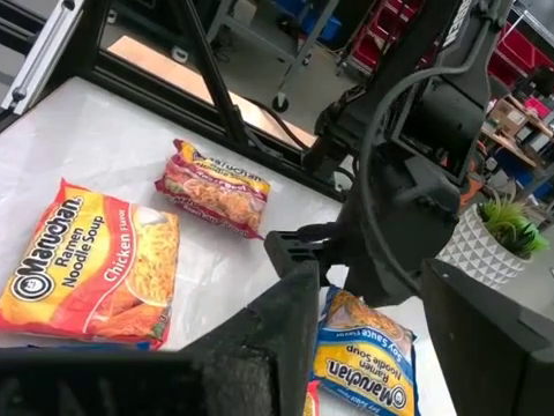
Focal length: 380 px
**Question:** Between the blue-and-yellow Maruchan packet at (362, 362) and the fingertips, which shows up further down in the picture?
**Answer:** The blue-and-yellow Maruchan packet at (362, 362).

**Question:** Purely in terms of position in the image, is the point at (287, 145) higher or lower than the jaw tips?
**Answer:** Higher.

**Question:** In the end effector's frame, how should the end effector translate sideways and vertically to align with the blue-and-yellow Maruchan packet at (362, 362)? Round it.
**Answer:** Right 0.02 m, down 0.19 m.

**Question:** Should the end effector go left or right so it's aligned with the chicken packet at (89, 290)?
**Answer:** Left.

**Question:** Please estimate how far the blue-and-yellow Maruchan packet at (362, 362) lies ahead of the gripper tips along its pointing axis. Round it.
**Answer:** 0.17 m.

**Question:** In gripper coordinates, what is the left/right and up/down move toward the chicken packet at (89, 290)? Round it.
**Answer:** Left 0.19 m, down 0.10 m.

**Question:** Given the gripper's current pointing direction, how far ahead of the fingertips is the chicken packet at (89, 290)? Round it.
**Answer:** 0.14 m.

